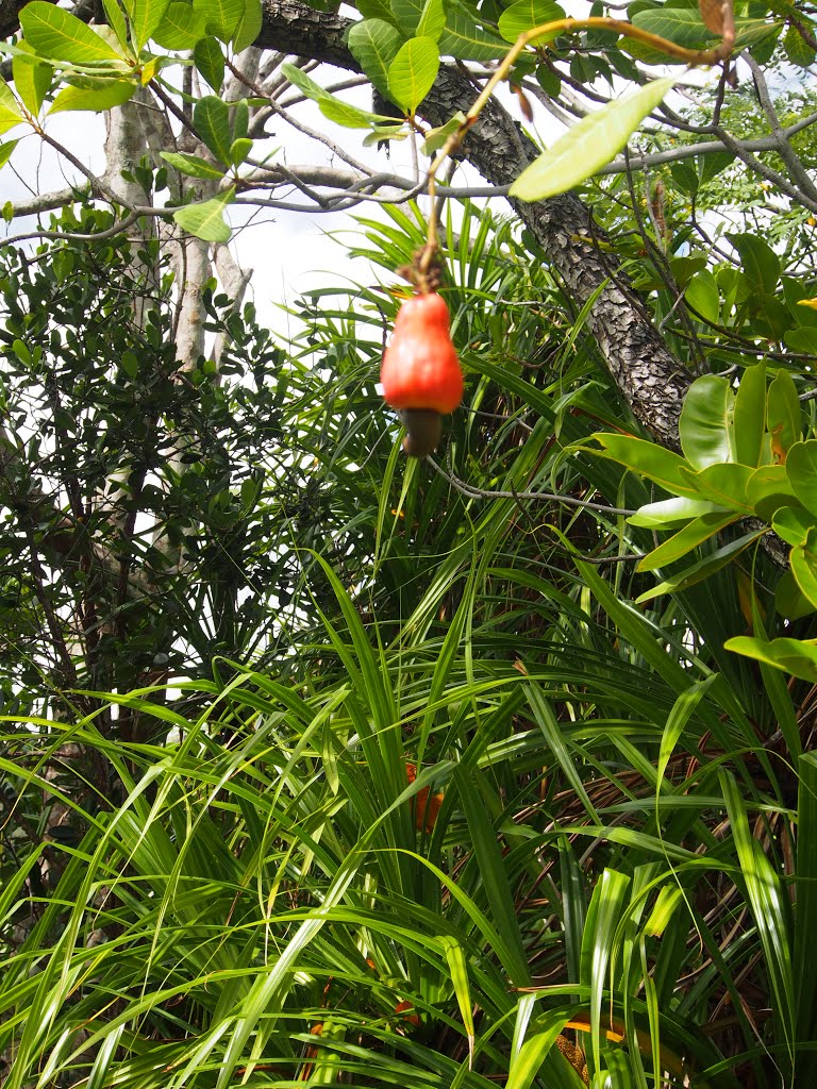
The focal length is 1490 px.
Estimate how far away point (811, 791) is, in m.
2.271
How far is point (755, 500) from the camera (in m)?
1.845
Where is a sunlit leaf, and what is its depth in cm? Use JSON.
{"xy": [588, 145], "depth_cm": 104.1}
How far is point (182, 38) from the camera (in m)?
1.682
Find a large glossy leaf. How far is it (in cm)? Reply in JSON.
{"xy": [766, 907], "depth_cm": 218.2}
